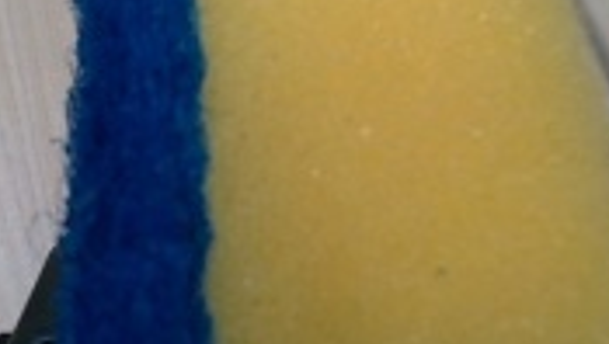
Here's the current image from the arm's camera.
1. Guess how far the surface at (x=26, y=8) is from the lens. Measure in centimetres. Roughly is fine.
Approximately 20 cm
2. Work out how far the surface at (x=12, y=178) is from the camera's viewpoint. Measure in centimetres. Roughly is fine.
Approximately 18 cm
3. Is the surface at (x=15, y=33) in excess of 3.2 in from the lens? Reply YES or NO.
YES
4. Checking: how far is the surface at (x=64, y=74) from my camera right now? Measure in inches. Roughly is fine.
Approximately 8 in
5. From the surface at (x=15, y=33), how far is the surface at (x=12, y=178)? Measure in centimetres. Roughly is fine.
Approximately 4 cm
